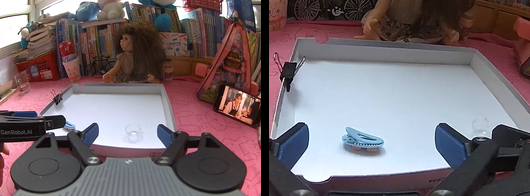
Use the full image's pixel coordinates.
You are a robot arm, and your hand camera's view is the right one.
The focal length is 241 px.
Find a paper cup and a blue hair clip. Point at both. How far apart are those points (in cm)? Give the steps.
Paper cup: at (270, 3), depth: about 39.8 cm
Blue hair clip: at (362, 140), depth: about 21.9 cm
Offset across the image: about 25.6 cm
Depth offset = 39.8 - 21.9 = 17.9 cm
Total distance = sqrt(offset across the image^2 + depth offset^2) = sqrt(25.6^2 + 17.9^2) = 31.2 cm
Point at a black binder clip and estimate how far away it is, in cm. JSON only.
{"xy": [287, 70], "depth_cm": 26.1}
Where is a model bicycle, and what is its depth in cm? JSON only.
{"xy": [335, 3], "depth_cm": 49.9}
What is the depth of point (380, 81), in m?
0.331
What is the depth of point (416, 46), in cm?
37.6
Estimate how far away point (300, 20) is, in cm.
48.8
